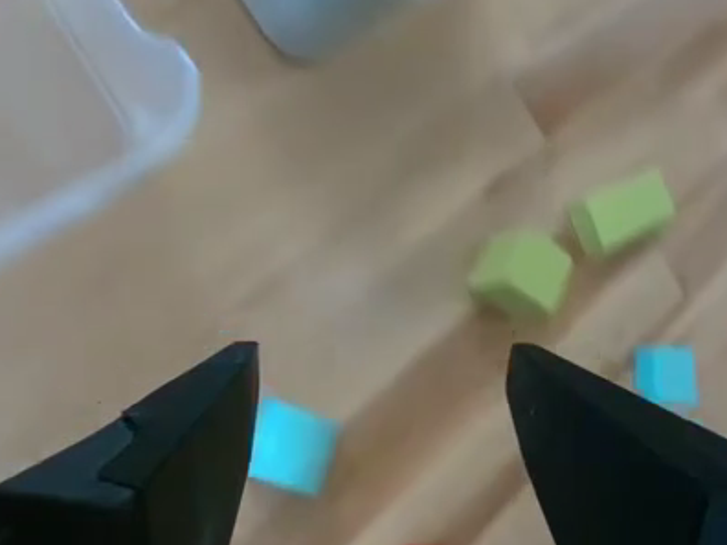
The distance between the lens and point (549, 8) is 33.9 cm.
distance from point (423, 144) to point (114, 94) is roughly 14.3 cm
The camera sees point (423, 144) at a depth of 29.5 cm.
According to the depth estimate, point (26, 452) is 21.2 cm from the camera.
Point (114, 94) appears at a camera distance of 23.7 cm.
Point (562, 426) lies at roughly 8.9 cm from the camera.
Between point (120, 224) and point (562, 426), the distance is 19.7 cm.
